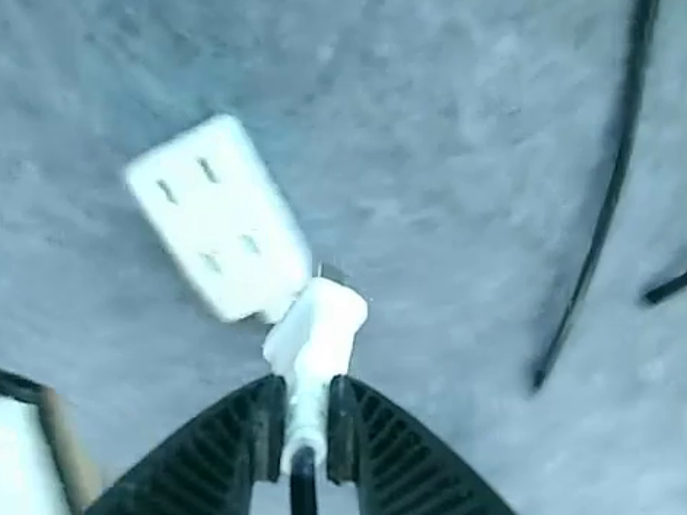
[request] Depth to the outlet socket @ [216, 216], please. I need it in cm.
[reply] Roughly 16.8 cm.
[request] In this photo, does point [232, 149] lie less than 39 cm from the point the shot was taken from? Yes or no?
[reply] Yes.
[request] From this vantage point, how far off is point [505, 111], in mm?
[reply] Roughly 173 mm.
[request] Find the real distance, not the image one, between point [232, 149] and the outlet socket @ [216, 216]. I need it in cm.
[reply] Roughly 1.8 cm.
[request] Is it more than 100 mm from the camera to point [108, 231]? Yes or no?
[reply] Yes.
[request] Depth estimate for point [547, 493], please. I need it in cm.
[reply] Roughly 21.6 cm.
